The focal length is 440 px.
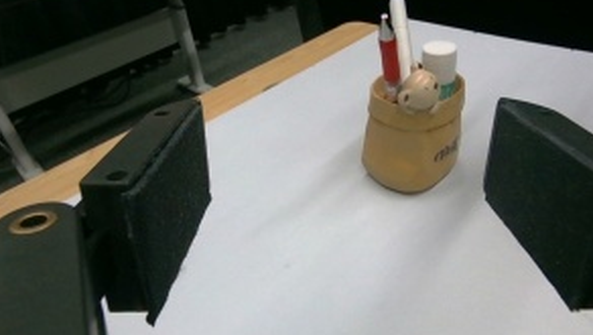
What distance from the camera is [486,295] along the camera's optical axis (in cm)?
27.1

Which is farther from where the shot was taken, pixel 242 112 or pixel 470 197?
pixel 242 112

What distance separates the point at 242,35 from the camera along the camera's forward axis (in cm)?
258.3

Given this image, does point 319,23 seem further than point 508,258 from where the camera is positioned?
Yes

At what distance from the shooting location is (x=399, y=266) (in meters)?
0.30

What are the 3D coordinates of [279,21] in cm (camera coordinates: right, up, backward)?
(-10.2, 90.6, -270.1)

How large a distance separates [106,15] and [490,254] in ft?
7.06

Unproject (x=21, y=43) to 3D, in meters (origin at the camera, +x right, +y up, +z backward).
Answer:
(-1.132, 0.513, -1.840)

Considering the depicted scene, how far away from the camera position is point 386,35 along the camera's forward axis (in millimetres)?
271

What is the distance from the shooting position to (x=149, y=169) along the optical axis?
0.08 meters

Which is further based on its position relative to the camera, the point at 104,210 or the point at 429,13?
the point at 429,13

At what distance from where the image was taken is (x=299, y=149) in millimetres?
428

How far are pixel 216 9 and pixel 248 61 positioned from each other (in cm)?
49.8

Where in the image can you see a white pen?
(401,31)

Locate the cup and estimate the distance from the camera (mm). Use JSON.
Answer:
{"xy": [411, 143], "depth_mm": 324}

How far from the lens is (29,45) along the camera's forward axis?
1864 mm

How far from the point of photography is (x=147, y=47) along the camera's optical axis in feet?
6.09

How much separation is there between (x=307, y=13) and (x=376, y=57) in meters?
1.12

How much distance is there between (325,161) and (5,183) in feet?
5.50
